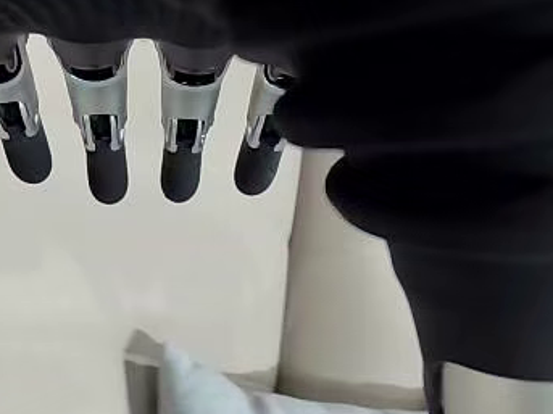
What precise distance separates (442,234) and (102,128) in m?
0.117

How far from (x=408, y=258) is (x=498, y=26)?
1.31 inches

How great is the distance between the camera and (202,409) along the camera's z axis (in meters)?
0.337

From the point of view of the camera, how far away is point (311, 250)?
1.886ft

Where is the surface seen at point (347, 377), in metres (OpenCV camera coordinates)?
(0.076, 0.187, 0.533)

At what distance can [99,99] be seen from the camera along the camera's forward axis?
0.139 meters

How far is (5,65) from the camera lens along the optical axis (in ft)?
0.349

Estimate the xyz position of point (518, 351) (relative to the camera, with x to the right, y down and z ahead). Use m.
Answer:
(0.036, 0.022, 0.078)

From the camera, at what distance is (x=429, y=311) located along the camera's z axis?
0.270 feet

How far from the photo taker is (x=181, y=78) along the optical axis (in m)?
0.129

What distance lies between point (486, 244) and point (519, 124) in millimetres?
16

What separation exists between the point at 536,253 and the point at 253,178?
0.124m

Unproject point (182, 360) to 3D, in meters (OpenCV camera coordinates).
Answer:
(-0.071, 0.117, 0.357)

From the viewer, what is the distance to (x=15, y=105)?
12.8 cm

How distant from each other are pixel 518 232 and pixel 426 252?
12 mm

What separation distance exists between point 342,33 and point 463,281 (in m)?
0.038

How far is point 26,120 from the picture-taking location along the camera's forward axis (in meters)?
0.134

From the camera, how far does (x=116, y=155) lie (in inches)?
6.55
